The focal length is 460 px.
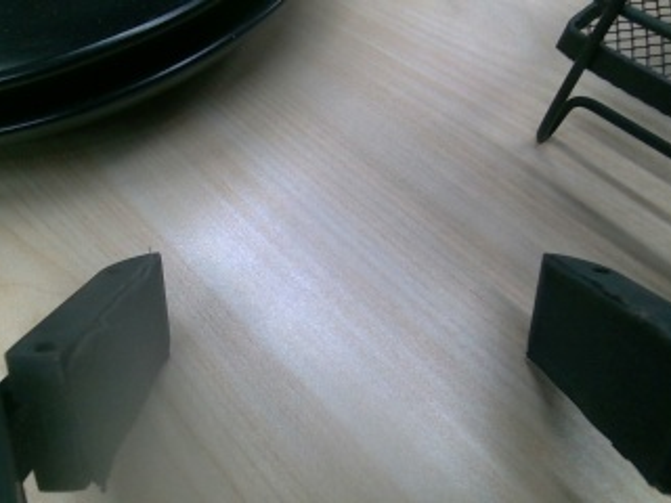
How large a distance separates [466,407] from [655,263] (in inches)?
2.43

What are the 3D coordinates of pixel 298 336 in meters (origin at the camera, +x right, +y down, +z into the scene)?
(-0.008, 0.019, 0.103)

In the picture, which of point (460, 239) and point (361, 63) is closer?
point (460, 239)

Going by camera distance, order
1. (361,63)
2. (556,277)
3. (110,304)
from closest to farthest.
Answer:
1. (110,304)
2. (556,277)
3. (361,63)

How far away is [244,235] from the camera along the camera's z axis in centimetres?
11.5

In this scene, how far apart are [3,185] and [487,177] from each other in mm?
133

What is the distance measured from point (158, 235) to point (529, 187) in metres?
0.10

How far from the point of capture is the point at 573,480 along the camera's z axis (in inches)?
3.60

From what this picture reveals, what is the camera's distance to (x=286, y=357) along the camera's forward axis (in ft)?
0.33

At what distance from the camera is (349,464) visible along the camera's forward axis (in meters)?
0.09

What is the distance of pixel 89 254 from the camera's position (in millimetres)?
110

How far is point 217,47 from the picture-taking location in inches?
4.27

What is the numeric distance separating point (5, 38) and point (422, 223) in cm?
12.3

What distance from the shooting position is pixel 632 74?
0.10m

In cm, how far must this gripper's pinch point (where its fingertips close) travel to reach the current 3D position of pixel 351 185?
2.6

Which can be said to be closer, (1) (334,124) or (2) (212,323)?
(2) (212,323)

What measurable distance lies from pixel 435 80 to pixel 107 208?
104 mm

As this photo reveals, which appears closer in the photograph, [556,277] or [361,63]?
[556,277]

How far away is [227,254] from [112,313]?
50 millimetres

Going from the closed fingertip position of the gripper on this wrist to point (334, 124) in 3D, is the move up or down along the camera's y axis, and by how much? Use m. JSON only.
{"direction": "up", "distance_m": 0.043}

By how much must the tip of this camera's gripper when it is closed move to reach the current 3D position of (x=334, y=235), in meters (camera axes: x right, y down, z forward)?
(-0.002, -0.010, 0.003)

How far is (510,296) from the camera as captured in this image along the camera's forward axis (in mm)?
110

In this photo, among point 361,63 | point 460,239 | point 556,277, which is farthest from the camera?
point 361,63

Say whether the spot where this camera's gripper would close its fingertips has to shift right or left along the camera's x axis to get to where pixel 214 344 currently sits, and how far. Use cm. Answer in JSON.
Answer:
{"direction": "left", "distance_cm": 2.9}

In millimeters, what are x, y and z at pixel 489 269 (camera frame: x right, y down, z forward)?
(37, 4, 113)

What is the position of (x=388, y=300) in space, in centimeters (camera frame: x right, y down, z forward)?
(1.2, 1.2, 10.8)

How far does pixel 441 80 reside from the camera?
0.14m
